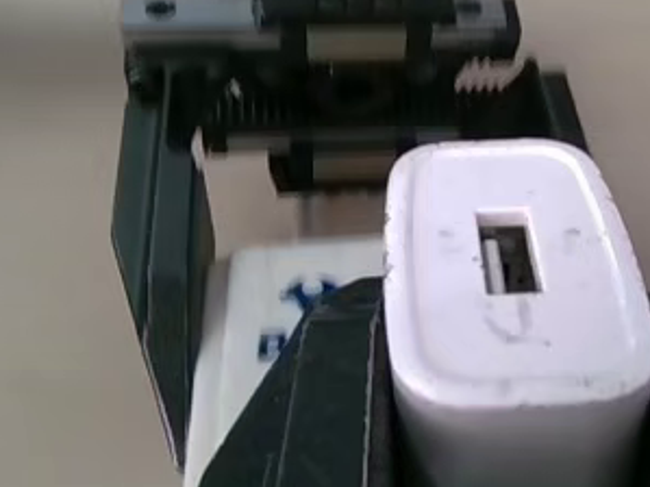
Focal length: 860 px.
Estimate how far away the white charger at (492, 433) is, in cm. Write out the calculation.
True span ~ 2.0 cm
Edge pixels: (403, 439), (641, 425)
Span in the image = sqrt((641 - 403)**2 + (439 - 425)**2) = 238 px
Distance = focal length * true span / span in the image = 860 * 2.0 / 238 = 7.2 cm
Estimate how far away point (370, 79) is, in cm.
17.6
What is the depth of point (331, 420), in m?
0.068
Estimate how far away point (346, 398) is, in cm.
7.1
